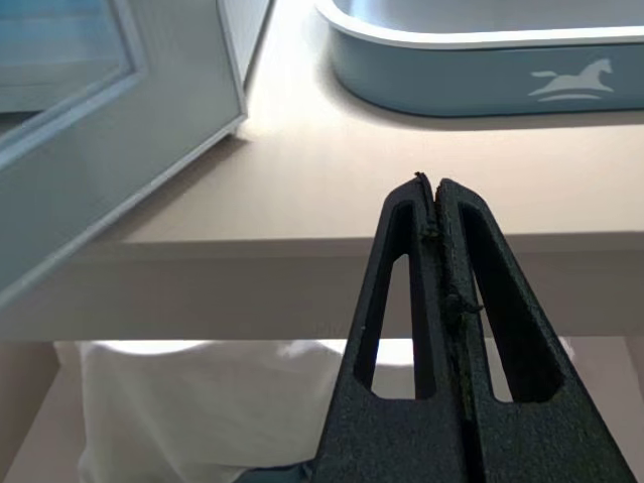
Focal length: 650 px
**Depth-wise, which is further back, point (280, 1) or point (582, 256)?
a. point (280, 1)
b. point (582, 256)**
a.

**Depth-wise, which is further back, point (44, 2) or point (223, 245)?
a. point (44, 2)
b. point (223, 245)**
a.

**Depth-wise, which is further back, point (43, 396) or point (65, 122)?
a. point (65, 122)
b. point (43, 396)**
b.

